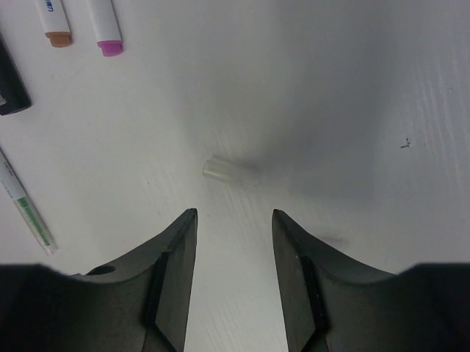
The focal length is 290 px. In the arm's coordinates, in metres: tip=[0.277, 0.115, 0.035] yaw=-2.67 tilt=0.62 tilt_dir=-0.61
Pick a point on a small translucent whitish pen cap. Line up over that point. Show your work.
Small translucent whitish pen cap: pixel (219, 169)
Going straight down, the gripper lands at: (249, 197)
Offset right in the picture ~ -0.019 m
Offset up in the picture ~ 0.016 m
Picture right, in the arm's axes = (cos(yaw), sin(yaw)) = (cos(-2.67), sin(-2.67)) = (-0.891, -0.454)
Picture up, in the arm's axes = (-sin(yaw), cos(yaw)) = (0.454, -0.891)
Move = offset right * picture right + offset up * picture up = -0.019 * (-0.891, -0.454) + 0.016 * (0.454, -0.891) = (0.024, -0.006) m
New position = tip + move = (0.277, 0.115) + (0.024, -0.006) = (0.301, 0.109) m
Distance to move = sqrt(0.024**2 + (-0.006)**2) = 0.025 m
Lined up already (within 0.02 m)? 0.025 >= 0.02, so no
